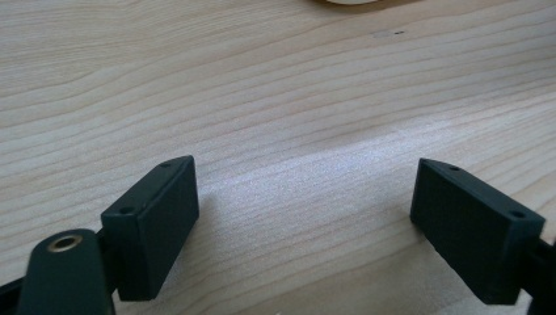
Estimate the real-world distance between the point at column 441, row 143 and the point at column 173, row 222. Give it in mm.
That's roughly 108 millimetres.
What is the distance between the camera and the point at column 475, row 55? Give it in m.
0.142 metres or so.
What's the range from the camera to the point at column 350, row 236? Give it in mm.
Maybe 101 millimetres.
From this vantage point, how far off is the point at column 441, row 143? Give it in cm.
About 11.8 centimetres from the camera.
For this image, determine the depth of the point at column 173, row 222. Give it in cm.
7.1 centimetres, roughly.
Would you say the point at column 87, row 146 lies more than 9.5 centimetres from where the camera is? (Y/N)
Y
